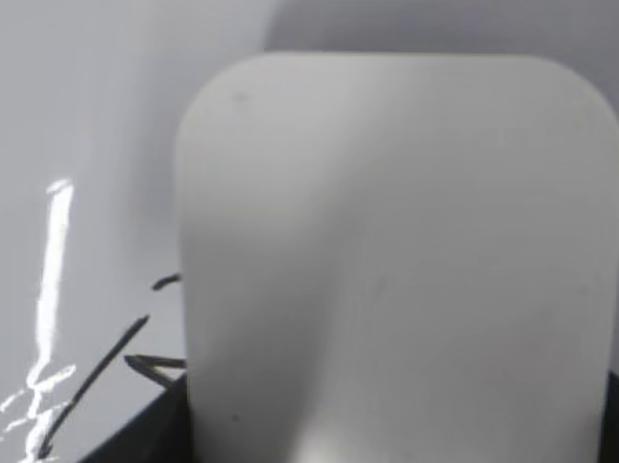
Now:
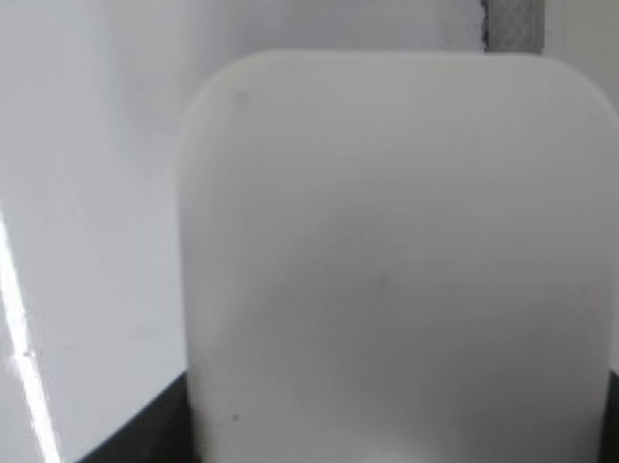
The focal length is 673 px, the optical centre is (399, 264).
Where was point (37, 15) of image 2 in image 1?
out of view
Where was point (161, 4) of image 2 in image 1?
out of view
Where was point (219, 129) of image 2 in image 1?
moved
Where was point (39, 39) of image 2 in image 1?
out of view
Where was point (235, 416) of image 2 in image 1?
moved
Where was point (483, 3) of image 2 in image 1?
out of view
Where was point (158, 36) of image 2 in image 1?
out of view
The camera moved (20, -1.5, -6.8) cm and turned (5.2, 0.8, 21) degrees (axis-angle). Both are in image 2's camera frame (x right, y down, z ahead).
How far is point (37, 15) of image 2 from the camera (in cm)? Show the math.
In image 1: out of view, so can't triangulate
Estimated depth ≈ 16.5 cm
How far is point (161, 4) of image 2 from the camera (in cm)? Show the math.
In image 1: out of view, so can't triangulate
Estimated depth ≈ 16.4 cm
